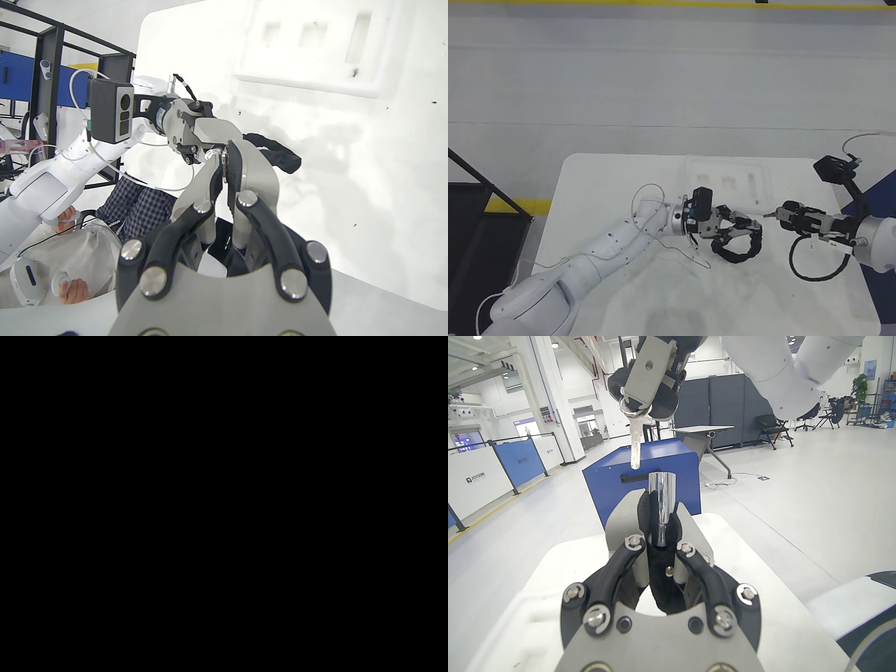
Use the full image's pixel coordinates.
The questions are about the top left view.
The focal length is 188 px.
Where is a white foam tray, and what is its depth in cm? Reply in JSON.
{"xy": [318, 70], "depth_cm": 36.2}
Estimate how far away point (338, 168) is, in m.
0.38
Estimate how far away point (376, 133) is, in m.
0.34
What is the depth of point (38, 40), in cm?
89.1
